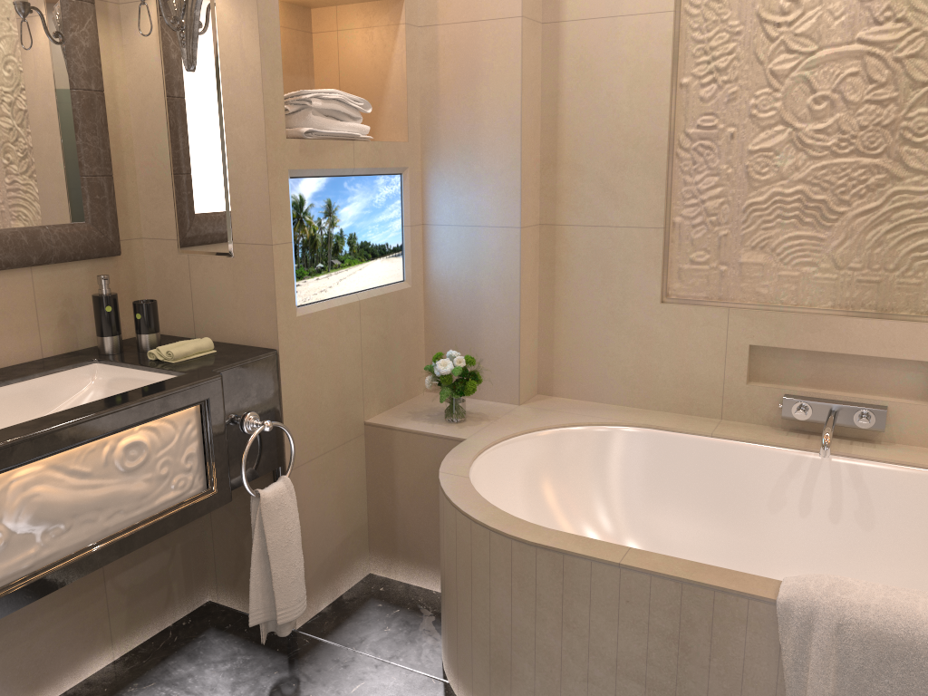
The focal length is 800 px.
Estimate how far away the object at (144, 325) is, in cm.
217.2
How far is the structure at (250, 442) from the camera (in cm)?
210.6
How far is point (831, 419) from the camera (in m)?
2.246
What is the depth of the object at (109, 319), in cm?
213.7
